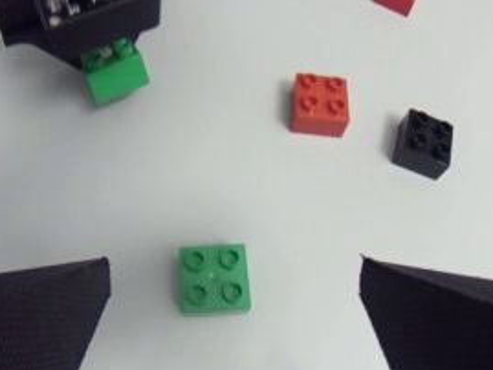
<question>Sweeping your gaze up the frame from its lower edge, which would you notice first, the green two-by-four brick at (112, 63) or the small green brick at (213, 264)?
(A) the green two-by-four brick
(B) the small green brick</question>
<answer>(B) the small green brick</answer>
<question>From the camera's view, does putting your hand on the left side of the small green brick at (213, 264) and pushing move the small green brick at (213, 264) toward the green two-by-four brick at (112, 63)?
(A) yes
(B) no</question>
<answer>(B) no</answer>
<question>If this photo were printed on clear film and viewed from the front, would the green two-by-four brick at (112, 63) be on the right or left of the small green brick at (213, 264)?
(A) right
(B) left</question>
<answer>(B) left</answer>
